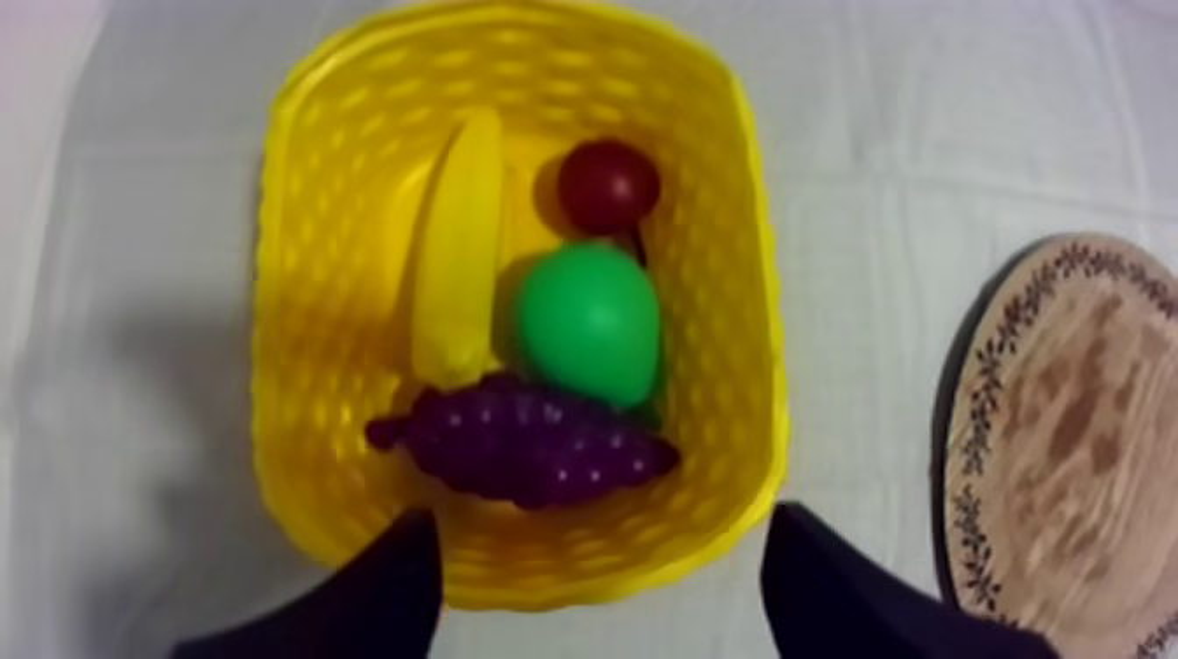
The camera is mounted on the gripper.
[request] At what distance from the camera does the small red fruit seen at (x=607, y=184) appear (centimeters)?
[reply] I'd say 30.6 centimeters.
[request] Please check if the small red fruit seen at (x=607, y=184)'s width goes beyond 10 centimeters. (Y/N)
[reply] N
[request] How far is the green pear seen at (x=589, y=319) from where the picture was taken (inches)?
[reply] The camera is 10.9 inches from the green pear seen at (x=589, y=319).
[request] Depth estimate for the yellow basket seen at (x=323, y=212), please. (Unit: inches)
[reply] It's 10.4 inches away.
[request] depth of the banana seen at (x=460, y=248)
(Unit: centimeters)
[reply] 30.4 centimeters.
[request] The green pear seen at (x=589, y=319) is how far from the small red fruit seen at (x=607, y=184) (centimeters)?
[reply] They're about 6.9 centimeters apart.
